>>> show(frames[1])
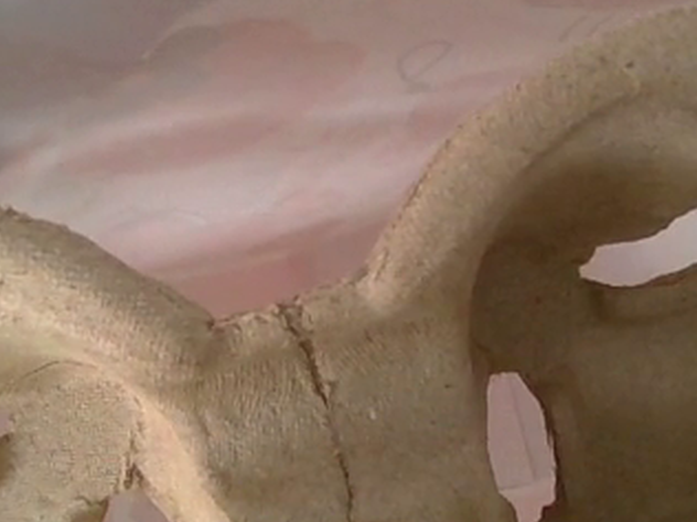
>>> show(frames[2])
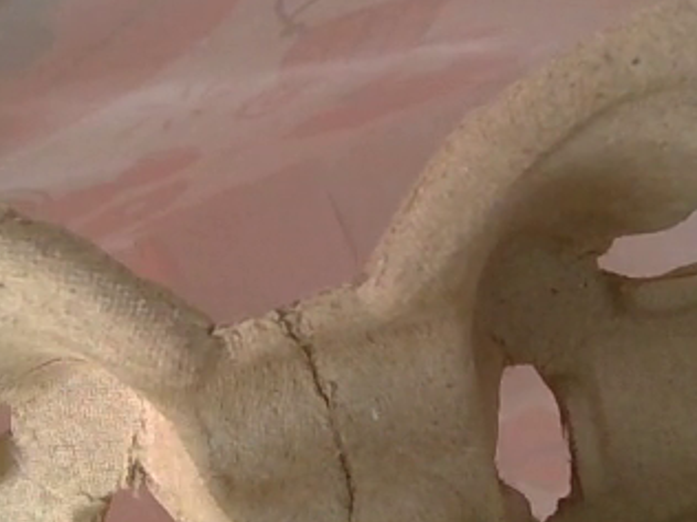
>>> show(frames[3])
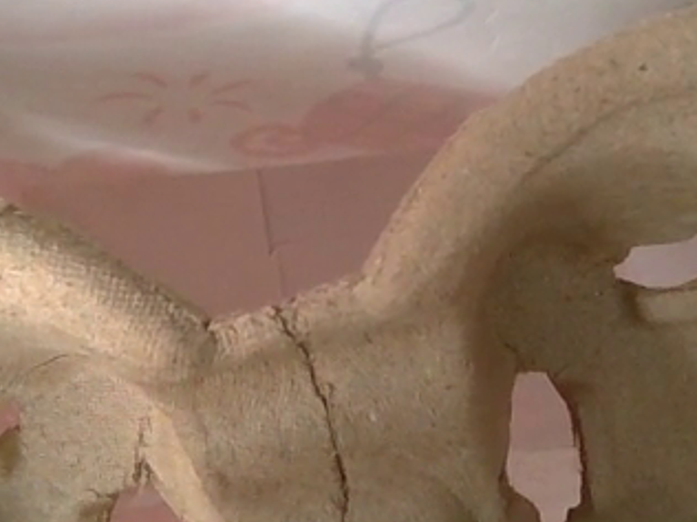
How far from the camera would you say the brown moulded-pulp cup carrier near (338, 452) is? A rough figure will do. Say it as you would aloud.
Seventy-eight millimetres

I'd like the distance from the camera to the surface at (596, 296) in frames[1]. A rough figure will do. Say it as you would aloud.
One hundred eight millimetres

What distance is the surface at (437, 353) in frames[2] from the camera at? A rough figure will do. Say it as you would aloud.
Seventy-nine millimetres

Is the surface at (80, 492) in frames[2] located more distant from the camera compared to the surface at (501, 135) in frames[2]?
Yes

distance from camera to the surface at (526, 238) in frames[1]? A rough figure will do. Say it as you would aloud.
One hundred three millimetres

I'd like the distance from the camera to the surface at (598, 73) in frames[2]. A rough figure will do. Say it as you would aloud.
Seventy-five millimetres

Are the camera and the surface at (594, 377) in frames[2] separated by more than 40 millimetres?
Yes

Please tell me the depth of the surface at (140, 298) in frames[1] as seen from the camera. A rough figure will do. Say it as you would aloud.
Seventy-seven millimetres

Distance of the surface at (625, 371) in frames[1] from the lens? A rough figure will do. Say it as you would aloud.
One hundred eleven millimetres

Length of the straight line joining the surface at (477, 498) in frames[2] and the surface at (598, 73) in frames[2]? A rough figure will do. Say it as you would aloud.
Forty millimetres

